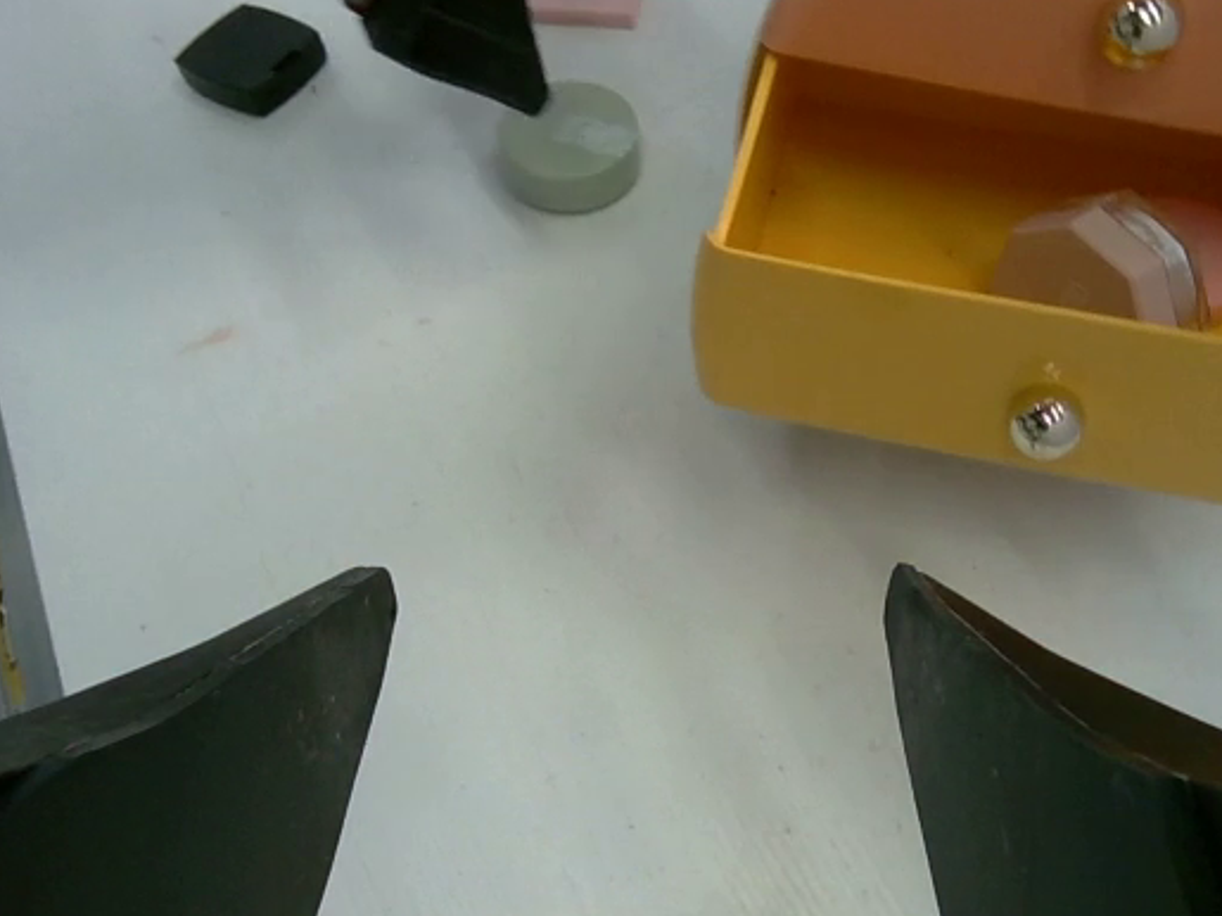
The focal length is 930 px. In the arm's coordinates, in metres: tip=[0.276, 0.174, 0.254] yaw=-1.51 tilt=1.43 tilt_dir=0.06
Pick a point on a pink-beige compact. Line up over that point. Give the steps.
Pink-beige compact: pixel (1128, 259)
Spot straight below the gripper: (651, 854)
Error right in the picture ≈ 0.143 m
Error up in the picture ≈ 0.142 m
Picture right, in the arm's axes = (cos(yaw), sin(yaw)) = (cos(-1.51), sin(-1.51)) = (0.061, -0.998)
Picture up, in the arm's axes = (-sin(yaw), cos(yaw)) = (0.998, 0.061)
Move = error right × picture right + error up × picture up = 0.143 × (0.061, -0.998) + 0.142 × (0.998, 0.061) = (0.150, -0.134) m
New position = tip + move = (0.276, 0.174) + (0.150, -0.134) = (0.426, 0.040) m
Distance to move = √(0.150² + (-0.134)²) = 0.201 m
Lined up before moving (within 0.02 m)? 0.201 ≥ 0.02, so no
